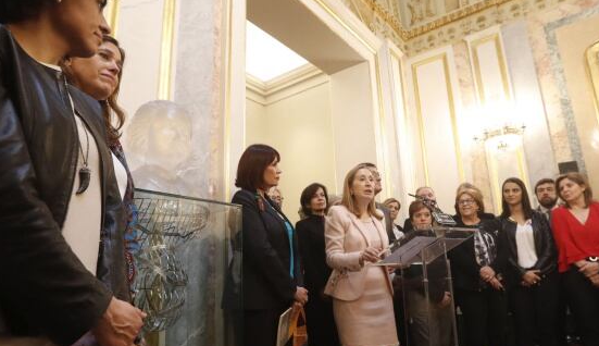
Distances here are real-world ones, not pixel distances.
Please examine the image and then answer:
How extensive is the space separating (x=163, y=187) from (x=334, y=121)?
3.80m

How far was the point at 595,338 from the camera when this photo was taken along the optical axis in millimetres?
2535

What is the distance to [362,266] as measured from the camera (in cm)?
224

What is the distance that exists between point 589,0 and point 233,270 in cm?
571

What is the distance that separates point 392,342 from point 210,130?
1.75 metres

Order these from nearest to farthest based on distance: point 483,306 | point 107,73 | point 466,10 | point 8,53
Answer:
point 8,53 → point 107,73 → point 483,306 → point 466,10

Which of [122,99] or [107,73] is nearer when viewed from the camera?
[107,73]

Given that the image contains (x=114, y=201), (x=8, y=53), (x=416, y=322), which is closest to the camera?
(x=8, y=53)

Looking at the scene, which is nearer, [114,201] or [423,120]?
[114,201]

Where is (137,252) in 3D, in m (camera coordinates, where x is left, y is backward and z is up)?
(0.59, -1.56, -0.29)

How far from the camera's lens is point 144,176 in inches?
81.3

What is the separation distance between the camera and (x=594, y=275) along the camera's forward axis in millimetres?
2578

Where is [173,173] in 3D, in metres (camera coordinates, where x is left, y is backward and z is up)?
(0.63, -2.12, 0.00)

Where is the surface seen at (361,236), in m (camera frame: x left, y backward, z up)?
(-0.37, -2.43, -0.38)

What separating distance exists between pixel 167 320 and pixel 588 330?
2591mm

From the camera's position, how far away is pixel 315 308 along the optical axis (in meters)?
2.83

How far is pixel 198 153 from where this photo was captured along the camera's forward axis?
270 centimetres

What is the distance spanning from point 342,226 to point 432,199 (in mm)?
1793

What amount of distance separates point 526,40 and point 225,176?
188 inches

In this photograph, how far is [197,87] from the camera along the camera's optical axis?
9.30 ft

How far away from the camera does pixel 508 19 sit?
5.60m

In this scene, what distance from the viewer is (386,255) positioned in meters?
2.30

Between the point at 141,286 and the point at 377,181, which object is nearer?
the point at 141,286
